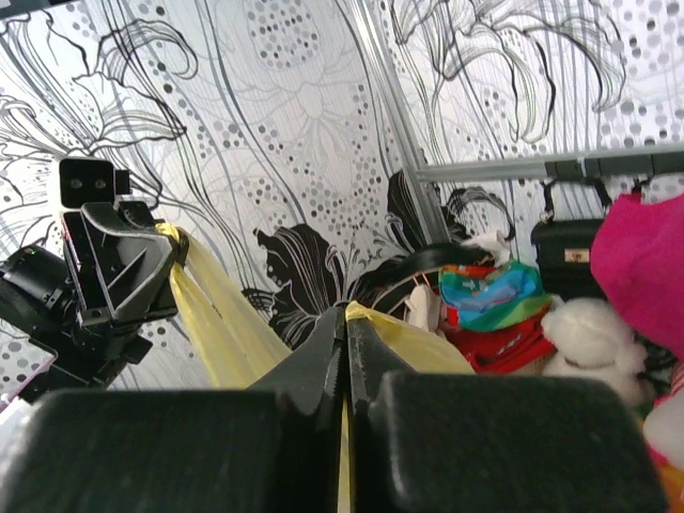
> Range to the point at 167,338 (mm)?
around 820 mm
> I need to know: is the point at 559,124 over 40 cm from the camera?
yes
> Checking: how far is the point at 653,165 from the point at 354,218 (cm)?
around 58.4 cm
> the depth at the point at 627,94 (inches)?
around 21.6 in
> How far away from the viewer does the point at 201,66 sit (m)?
around 0.769 m
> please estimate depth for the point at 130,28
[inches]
around 28.0 in
